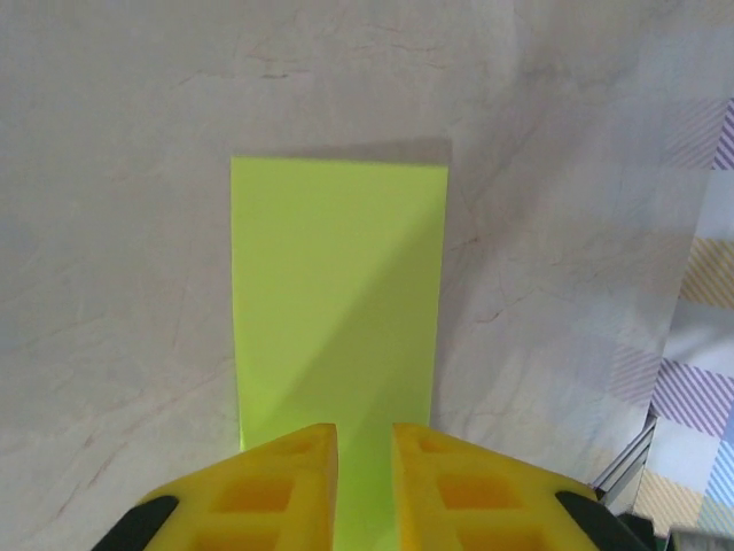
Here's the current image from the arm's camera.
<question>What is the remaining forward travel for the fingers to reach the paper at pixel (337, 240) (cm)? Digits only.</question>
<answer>7.9</answer>
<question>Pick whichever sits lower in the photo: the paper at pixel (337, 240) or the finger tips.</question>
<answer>the finger tips</answer>
